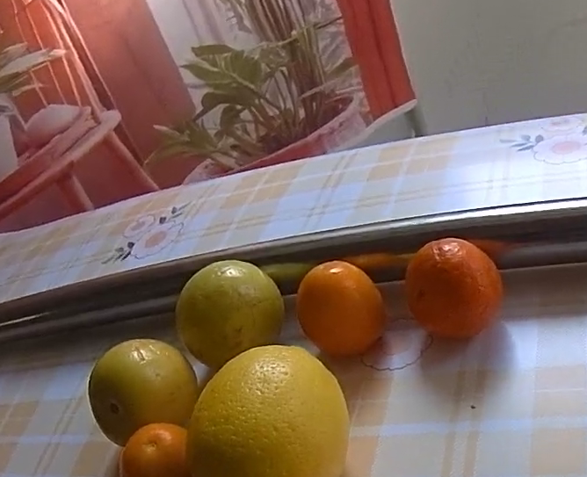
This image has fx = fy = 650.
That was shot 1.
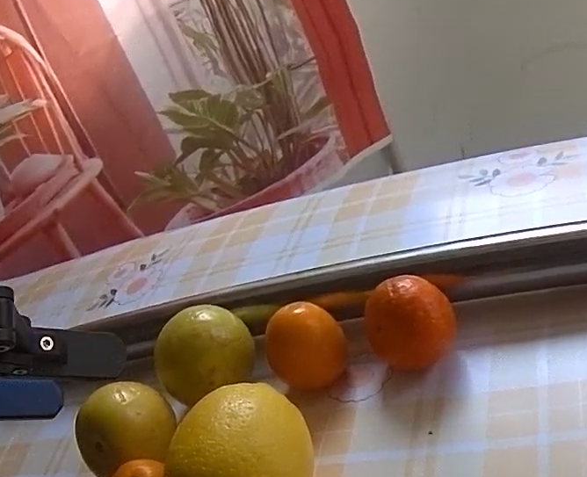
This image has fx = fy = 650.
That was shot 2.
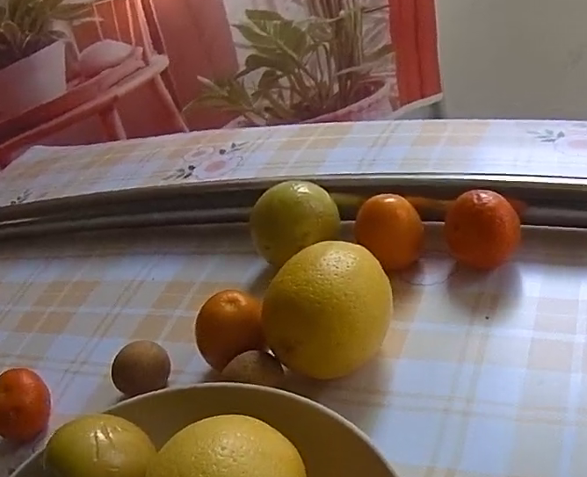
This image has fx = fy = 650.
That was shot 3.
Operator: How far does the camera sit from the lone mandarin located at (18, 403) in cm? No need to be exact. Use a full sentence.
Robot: From the lens, the lone mandarin located at (18, 403) is about 30 cm away.
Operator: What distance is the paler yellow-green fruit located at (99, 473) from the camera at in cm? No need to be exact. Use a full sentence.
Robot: The distance between the lens and the paler yellow-green fruit located at (99, 473) is 23 cm.
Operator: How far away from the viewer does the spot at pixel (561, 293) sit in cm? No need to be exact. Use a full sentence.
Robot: The camera is separated from the spot at pixel (561, 293) by 30 cm.
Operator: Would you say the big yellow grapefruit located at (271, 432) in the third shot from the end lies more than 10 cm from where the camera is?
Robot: yep
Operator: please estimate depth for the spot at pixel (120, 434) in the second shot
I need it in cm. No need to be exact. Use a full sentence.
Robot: The spot at pixel (120, 434) in the second shot lies at roughly 27 cm from the camera.
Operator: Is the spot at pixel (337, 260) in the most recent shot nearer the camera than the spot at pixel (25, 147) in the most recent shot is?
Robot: yep
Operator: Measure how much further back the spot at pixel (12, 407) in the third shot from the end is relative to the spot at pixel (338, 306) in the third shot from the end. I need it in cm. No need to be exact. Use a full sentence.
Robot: The depth of the spot at pixel (12, 407) in the third shot from the end exceeds that of the spot at pixel (338, 306) in the third shot from the end by 10 cm.
